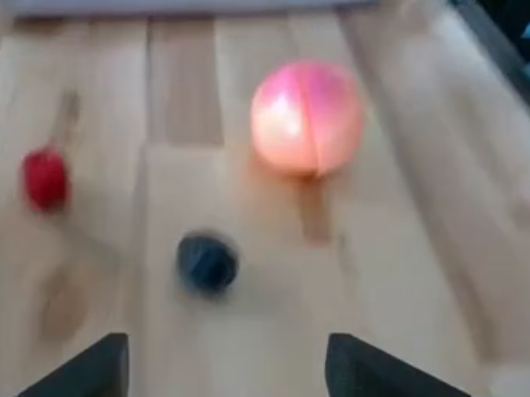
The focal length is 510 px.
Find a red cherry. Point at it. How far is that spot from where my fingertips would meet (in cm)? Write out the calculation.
Where the fingertips would meet: pixel (238, 360), depth ≈ 11.0 cm
Red cherry: pixel (42, 166), depth ≈ 21.0 cm
Ahead = object depth - fingertip depth = 21.0 - 11.0 = 10.0 cm
Right of the fingertips ≈ -7.2 cm
Down from the fingertips ≈ -6.3 cm
Straight-line distance = sqrt(ahead^2 + right^2 + down^2) = sqrt(10.0^2 + (-7.2)^2 + (-6.3)^2) = 13.8 cm
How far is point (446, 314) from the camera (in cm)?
19.5
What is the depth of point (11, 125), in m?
0.252
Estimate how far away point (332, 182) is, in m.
0.240
